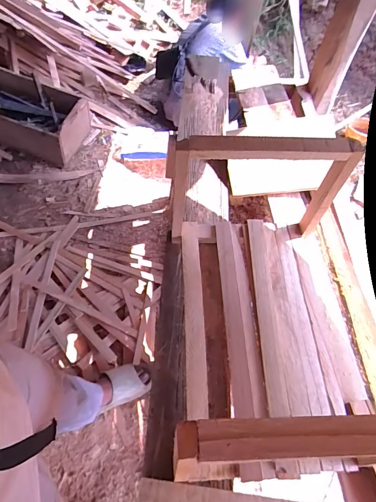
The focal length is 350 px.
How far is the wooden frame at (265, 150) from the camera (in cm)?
73.3
